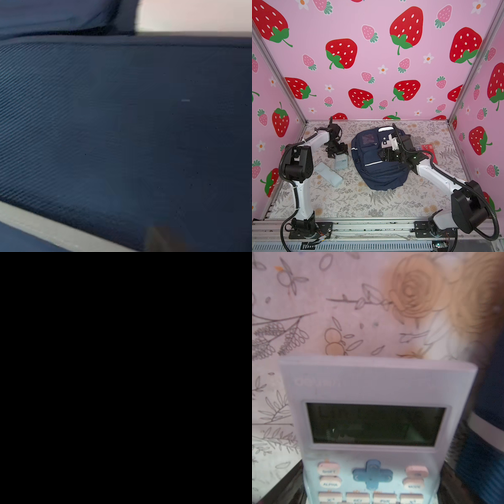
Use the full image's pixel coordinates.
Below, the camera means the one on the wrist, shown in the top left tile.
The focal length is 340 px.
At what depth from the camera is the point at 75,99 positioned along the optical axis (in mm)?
202

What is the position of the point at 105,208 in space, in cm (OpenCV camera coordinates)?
(-1.2, 3.8, 18.8)

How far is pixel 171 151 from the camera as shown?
0.595 feet

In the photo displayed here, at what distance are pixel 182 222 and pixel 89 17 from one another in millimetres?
115

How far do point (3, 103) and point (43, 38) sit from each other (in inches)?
1.91

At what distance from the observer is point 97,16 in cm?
21.1

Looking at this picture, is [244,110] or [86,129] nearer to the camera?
[244,110]

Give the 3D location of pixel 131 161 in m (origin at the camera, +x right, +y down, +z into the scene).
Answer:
(0.001, 0.016, 0.187)

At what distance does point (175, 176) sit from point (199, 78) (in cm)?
4.5

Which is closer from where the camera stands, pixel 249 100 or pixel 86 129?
pixel 249 100

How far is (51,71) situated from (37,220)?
0.081 metres

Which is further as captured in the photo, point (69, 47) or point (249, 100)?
point (69, 47)

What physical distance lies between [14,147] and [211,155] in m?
0.107

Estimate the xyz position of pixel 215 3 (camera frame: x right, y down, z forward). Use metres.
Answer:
(0.044, -0.061, 0.194)

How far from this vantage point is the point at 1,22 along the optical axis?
0.769 ft

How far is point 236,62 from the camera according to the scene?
7.09 inches

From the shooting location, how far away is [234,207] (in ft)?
0.554

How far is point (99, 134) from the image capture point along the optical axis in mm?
195

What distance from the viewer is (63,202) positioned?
19.5cm

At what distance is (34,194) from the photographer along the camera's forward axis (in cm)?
19.8
